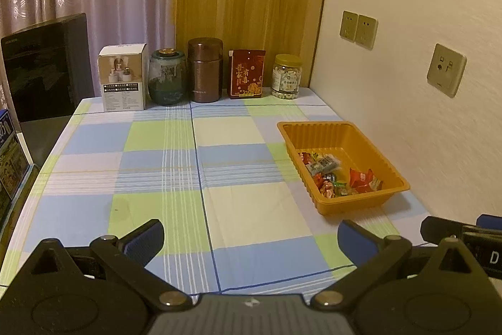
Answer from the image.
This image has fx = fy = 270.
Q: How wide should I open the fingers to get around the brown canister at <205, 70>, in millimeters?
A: 104 millimeters
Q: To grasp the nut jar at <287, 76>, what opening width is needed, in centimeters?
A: 10.0 centimeters
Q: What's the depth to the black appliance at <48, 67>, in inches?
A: 29.1 inches
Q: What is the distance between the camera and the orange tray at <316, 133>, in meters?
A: 0.650 meters
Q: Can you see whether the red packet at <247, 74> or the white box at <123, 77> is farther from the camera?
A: the red packet
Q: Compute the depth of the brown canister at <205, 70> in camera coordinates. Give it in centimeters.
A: 78.0 centimeters
